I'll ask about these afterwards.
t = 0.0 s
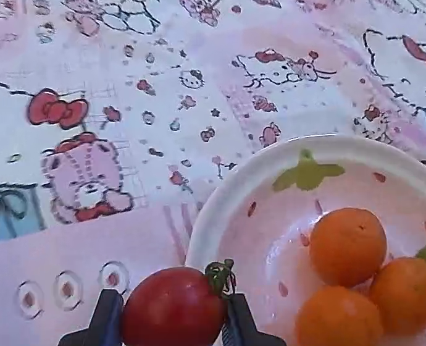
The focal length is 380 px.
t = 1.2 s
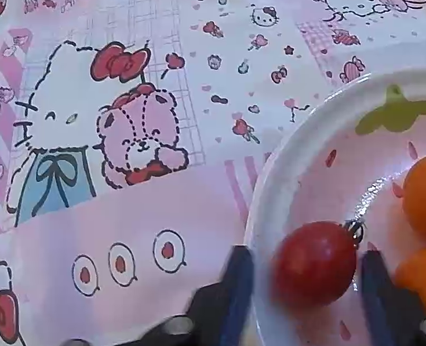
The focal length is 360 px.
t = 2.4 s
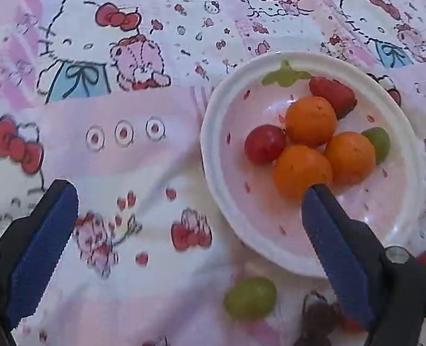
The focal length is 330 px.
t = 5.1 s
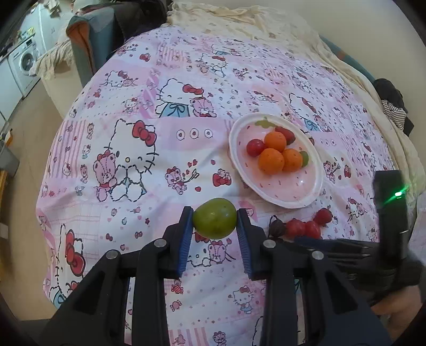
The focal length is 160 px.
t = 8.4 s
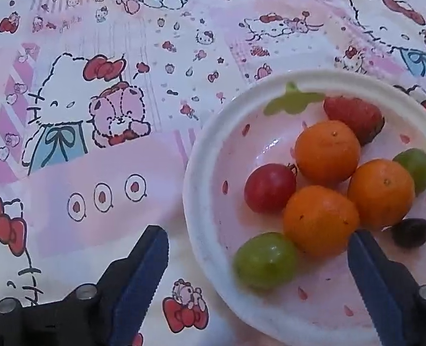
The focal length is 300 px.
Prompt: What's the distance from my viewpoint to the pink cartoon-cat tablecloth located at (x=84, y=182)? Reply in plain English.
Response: Roughly 18.7 centimeters from the viewpoint.

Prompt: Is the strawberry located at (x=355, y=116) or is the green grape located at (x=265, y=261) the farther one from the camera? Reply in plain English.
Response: The strawberry is farther.

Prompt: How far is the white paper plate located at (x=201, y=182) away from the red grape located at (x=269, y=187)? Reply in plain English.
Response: Somewhere around 4.0 centimeters.

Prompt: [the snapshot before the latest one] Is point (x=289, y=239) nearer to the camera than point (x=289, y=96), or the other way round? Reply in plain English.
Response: Point (x=289, y=239) is closest.

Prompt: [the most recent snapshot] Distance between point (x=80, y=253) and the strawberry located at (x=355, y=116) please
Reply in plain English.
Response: Roughly 20.4 centimeters in a straight line.

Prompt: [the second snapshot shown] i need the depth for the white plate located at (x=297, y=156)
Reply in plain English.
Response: 15.2 centimeters, roughly.

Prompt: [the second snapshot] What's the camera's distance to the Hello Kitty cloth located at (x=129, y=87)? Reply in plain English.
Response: 19.3 centimeters, roughly.

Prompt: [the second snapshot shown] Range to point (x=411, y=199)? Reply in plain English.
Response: I'd say 13.0 centimeters.

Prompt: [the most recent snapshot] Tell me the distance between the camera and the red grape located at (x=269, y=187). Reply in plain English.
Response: About 17.0 centimeters.

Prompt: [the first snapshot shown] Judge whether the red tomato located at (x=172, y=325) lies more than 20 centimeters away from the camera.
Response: nope

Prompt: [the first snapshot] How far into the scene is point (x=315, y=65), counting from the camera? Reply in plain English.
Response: About 28.7 centimeters.

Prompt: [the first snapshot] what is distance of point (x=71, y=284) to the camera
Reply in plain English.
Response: Estimated at 16.8 centimeters.

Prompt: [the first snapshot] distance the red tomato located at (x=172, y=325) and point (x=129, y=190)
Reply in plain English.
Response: I'd say 11.1 centimeters.

